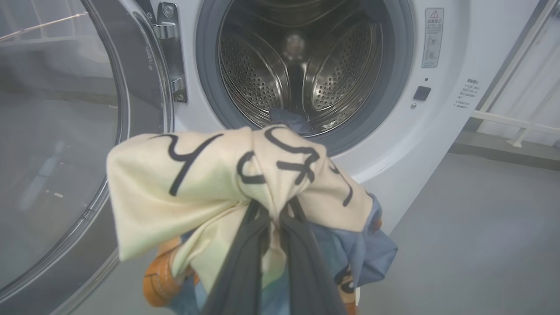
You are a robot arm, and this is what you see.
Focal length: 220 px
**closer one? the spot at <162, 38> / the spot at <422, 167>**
The spot at <162, 38>

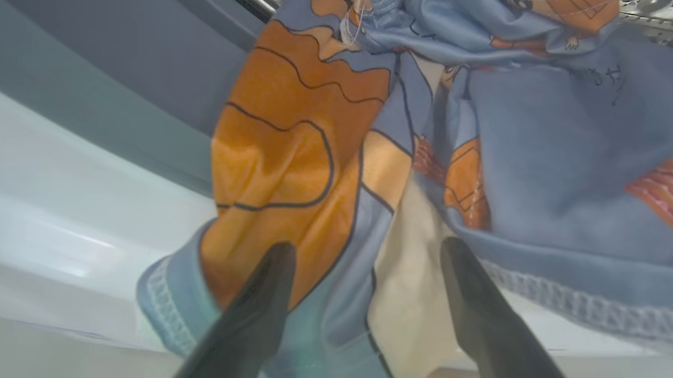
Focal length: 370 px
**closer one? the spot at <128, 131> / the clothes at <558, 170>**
The clothes at <558, 170>

